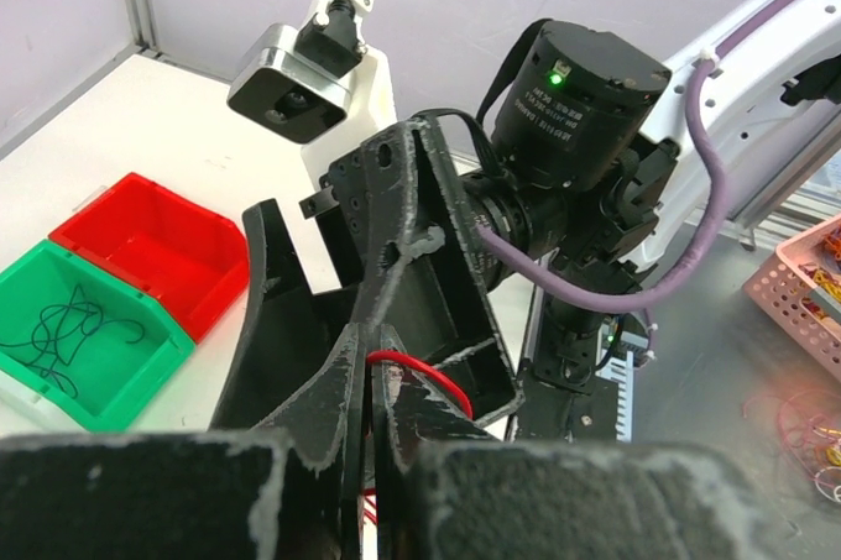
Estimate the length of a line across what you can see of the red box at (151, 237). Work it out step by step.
Actual size ≈ 18.2 cm
Edges: (97, 199), (236, 297)
Size in pixels = √((236 − 97)² + (297 − 199)²) = 170 px
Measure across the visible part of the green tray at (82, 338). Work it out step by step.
Actual size ≈ 12.0 cm
Edges: (30, 387), (106, 274)
Size in pixels = √((106 − 30)² + (387 − 274)²) = 136 px
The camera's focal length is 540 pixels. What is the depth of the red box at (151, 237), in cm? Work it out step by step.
Distance = focal length × actual size ÷ size in pixels = 540 × 18.2 ÷ 170 = 57.8 cm
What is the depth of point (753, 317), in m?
0.709
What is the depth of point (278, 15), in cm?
81.9
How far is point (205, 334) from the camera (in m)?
0.551
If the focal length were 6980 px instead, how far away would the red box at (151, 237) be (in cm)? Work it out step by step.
Distance = focal length × actual size ÷ size in pixels = 6980 × 18.2 ÷ 170 = 747.3 cm
